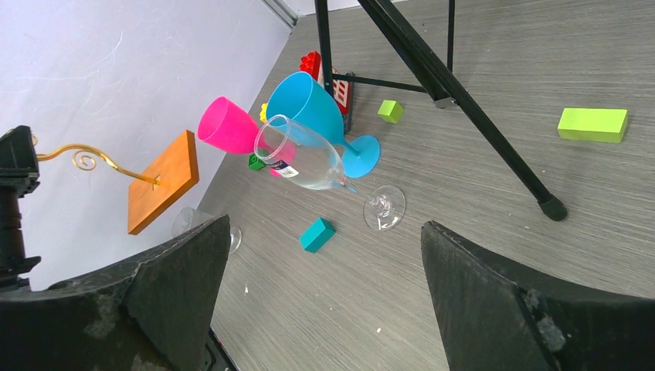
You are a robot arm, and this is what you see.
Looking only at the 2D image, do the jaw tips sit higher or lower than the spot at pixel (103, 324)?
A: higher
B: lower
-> A
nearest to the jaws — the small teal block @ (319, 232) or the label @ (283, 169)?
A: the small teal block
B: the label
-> B
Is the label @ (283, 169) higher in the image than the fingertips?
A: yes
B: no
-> A
